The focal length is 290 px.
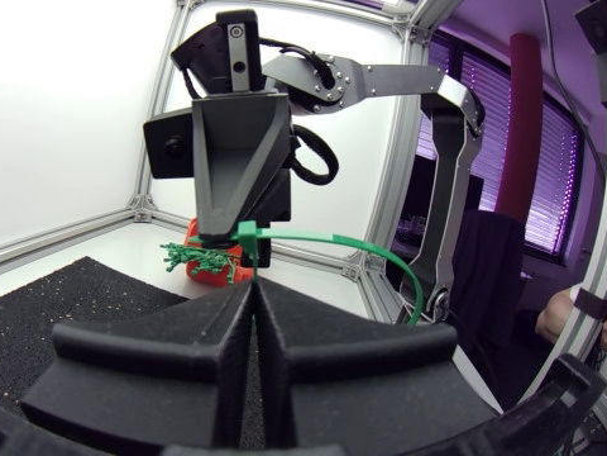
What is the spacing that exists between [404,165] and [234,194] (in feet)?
2.449

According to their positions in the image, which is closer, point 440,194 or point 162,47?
point 440,194

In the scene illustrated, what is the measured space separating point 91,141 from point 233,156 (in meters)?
0.631

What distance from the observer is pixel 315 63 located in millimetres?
208

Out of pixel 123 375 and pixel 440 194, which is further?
pixel 440 194

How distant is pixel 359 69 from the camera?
0.792ft

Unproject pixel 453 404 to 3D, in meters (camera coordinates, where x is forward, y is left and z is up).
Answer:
(0.033, -0.024, -0.026)

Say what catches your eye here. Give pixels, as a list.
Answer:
- tie [251,232]

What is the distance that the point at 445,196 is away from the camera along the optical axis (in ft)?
1.320

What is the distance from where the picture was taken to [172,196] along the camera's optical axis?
2.682ft

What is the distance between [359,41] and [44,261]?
96.7 cm

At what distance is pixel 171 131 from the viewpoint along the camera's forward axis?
0.166m

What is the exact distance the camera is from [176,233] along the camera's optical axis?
780mm

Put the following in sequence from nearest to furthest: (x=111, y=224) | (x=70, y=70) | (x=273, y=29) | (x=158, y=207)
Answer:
1. (x=70, y=70)
2. (x=111, y=224)
3. (x=273, y=29)
4. (x=158, y=207)

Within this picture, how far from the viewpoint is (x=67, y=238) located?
480 mm

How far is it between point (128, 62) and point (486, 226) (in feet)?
4.233

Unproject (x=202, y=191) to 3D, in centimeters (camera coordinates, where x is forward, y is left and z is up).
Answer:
(9.7, 3.6, 1.3)

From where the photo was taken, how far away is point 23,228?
36.3 centimetres
